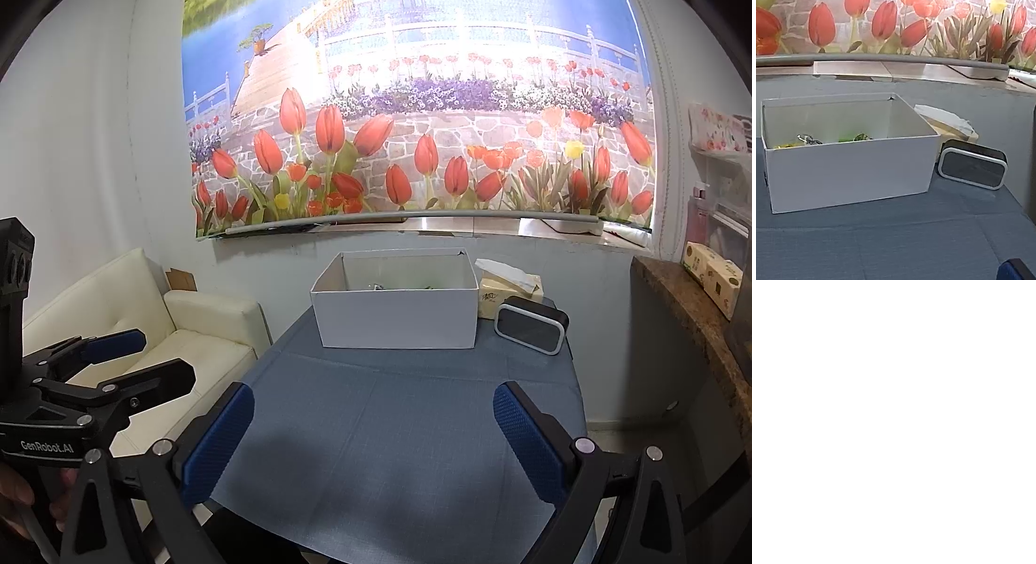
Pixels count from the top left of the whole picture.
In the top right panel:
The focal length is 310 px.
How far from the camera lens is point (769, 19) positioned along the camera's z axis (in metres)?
0.596

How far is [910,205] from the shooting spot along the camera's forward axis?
52.8 cm

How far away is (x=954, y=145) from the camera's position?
60.6cm

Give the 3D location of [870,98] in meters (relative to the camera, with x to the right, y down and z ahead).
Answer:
(-0.054, -0.091, 0.658)

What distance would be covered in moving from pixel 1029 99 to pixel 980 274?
64.4 centimetres

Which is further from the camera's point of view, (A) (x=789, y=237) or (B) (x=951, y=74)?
(B) (x=951, y=74)

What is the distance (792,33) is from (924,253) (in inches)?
20.86

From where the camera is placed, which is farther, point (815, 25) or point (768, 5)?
point (815, 25)

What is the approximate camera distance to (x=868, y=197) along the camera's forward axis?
518 millimetres

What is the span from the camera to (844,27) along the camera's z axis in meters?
0.664

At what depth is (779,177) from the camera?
42.9 cm

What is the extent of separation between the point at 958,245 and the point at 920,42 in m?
0.500

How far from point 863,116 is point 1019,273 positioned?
1.954 feet

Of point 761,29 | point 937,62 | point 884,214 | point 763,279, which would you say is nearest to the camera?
point 763,279

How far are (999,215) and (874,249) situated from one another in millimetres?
249

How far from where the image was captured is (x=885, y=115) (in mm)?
692

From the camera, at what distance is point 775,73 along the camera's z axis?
0.692 m

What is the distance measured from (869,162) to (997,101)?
20.84 inches

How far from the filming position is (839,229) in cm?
45.0

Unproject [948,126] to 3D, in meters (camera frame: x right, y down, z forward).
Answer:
(0.108, -0.028, 0.626)

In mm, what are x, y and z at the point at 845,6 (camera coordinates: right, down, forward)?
(-108, -302, 639)

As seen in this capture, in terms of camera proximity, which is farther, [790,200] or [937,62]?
[937,62]

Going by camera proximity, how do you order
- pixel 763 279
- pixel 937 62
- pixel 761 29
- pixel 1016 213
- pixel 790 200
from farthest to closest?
pixel 937 62 → pixel 761 29 → pixel 1016 213 → pixel 790 200 → pixel 763 279
